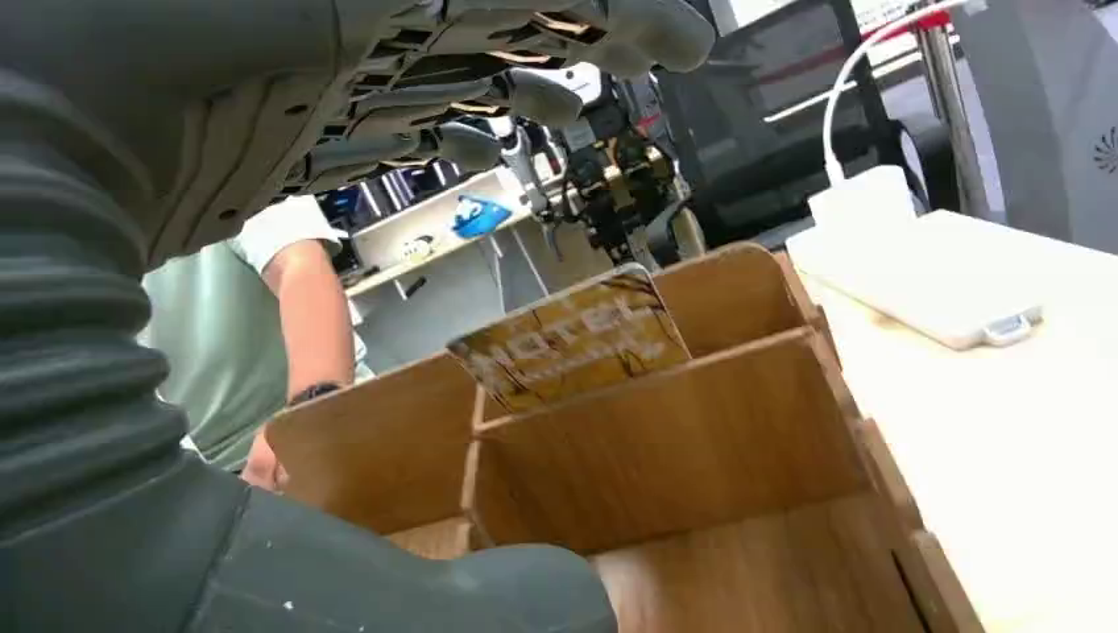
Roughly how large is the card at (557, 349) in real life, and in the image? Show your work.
Real size: about 5.2 cm
Opposite edges: (475, 379), (666, 310)
Apparent size = sqrt((666 - 475)^2 + (379 - 310)^2) = 203 px
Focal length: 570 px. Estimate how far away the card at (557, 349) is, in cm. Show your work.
Distance = focal length * real size / apparent size = 570 * 5.2 / 203 = 14.6 cm
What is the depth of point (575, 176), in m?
1.881
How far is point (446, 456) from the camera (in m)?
0.198
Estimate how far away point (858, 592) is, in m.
0.130
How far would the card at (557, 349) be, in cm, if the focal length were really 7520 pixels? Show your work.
Distance = focal length * real size / apparent size = 7520 * 5.2 / 203 = 192.6 cm
